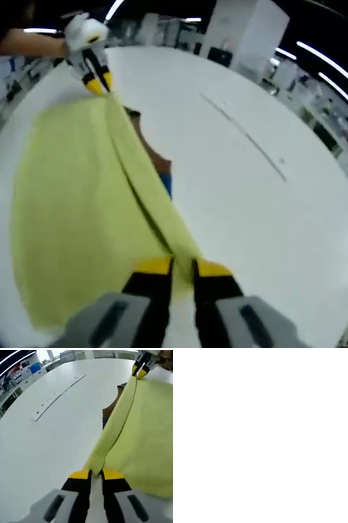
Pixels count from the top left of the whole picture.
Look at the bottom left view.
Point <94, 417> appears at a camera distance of 7.4 inches.
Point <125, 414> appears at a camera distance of 6.6 inches.
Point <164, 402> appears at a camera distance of 6.1 inches.
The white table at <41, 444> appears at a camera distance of 7.5 inches.
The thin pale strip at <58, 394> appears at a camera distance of 11.5 inches.
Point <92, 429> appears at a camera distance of 6.8 inches.
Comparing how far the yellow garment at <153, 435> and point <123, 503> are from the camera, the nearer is point <123, 503>.
